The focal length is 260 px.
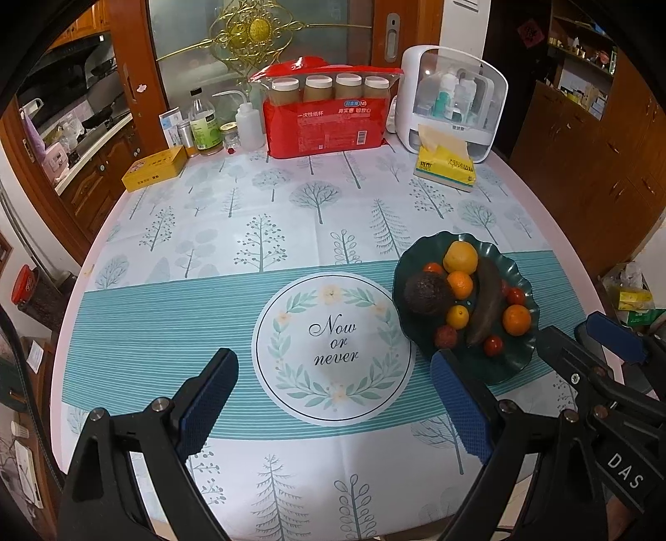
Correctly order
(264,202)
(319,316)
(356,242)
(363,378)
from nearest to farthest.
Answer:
(363,378), (319,316), (356,242), (264,202)

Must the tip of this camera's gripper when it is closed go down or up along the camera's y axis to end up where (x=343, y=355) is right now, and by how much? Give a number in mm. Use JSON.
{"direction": "down", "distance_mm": 53}

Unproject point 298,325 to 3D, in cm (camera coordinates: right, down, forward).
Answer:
(-4.2, 5.5, 31.9)

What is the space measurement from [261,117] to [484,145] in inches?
22.83

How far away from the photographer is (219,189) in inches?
18.98

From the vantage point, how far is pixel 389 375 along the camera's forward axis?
11.16 inches

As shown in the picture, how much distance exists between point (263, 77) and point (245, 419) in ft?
1.87

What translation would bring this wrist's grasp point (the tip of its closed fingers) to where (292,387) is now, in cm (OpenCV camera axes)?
(-4.5, 8.7, 14.5)

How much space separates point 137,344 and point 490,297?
499 mm

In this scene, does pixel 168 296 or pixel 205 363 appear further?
pixel 168 296

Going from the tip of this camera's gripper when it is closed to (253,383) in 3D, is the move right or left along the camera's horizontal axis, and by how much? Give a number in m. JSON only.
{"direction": "left", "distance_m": 0.092}

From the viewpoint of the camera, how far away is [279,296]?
34.3 centimetres

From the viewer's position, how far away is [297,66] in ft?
1.25

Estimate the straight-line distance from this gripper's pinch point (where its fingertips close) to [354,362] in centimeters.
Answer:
17.5

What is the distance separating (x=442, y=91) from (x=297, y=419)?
75.4 centimetres

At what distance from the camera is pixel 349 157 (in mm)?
545

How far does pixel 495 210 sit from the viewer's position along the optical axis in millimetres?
457

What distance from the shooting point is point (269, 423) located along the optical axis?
25.1cm

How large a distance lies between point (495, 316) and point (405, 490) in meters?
0.24

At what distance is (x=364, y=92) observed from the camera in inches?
17.31

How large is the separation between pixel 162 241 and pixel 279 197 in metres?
0.24

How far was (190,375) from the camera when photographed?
275 mm

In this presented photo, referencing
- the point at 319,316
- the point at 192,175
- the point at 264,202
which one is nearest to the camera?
the point at 319,316

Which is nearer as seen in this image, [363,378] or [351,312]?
[363,378]

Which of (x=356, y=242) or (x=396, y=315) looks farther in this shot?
(x=356, y=242)

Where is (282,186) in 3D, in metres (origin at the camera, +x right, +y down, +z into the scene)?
(-0.097, -0.191, 0.480)

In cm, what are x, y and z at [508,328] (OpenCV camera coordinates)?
(24.4, 6.3, 28.8)
